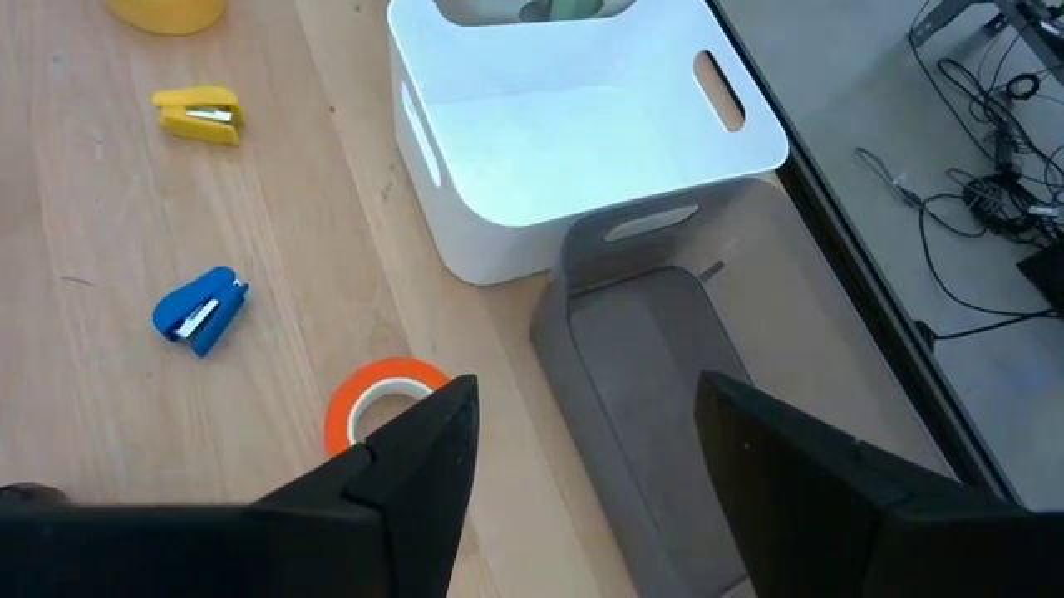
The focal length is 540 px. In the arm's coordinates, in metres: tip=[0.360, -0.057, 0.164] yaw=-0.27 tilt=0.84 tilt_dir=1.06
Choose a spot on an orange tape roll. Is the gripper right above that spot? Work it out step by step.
Orange tape roll: at (404, 376)
Where the gripper would land: (465, 488)
Error right in the image ≈ -0.034 m
Error up in the image ≈ 0.045 m
Image right, in the arm's axes = (cos(yaw), sin(yaw)) = (cos(-0.27), sin(-0.27)) = (0.964, -0.267)
Image up, in the arm's axes = (-sin(yaw), cos(yaw)) = (0.267, 0.964)
Move = error right · image right + error up · image up = -0.034 · (0.964, -0.267) + 0.045 · (0.267, 0.964) = (-0.021, 0.052) m
New position = tip + move = (0.360, -0.057) + (-0.021, 0.052) = (0.339, -0.005) m
Length of the move = √((-0.021)² + 0.052²) = 0.056 m
Lined up (within 0.02 m)? 0.056 ≥ 0.02, so no
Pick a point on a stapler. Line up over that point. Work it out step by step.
Stapler: at (193, 313)
Where the gripper would land: (465, 488)
Error right in the image ≈ -0.130 m
Error up in the image ≈ 0.067 m
Image right, in the arm's axes = (cos(yaw), sin(yaw)) = (cos(-0.27), sin(-0.27)) = (0.964, -0.267)
Image up, in the arm's axes = (-sin(yaw), cos(yaw)) = (0.267, 0.964)
Move = error right · image right + error up · image up = -0.130 · (0.964, -0.267) + 0.067 · (0.267, 0.964) = (-0.107, 0.099) m
New position = tip + move = (0.360, -0.057) + (-0.107, 0.099) = (0.253, 0.042) m
Length of the move = √((-0.107)² + 0.099²) = 0.146 m
Lined up to begin with (within 0.02 m)? 0.146 ≥ 0.02, so no
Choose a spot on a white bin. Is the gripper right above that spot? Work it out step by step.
White bin: at (559, 123)
Where the gripper would land: (465, 488)
Error right in the image ≈ 0.047 m
Error up in the image ≈ 0.232 m
Image right, in the arm's axes = (cos(yaw), sin(yaw)) = (cos(-0.27), sin(-0.27)) = (0.964, -0.267)
Image up, in the arm's axes = (-sin(yaw), cos(yaw)) = (0.267, 0.964)
Move = error right · image right + error up · image up = 0.047 · (0.964, -0.267) + 0.232 · (0.267, 0.964) = (0.107, 0.211) m
New position = tip + move = (0.360, -0.057) + (0.107, 0.211) = (0.467, 0.154) m
Length of the move = √(0.107² + 0.211²) = 0.237 m
Lined up (within 0.02 m)? 0.237 ≥ 0.02, so no
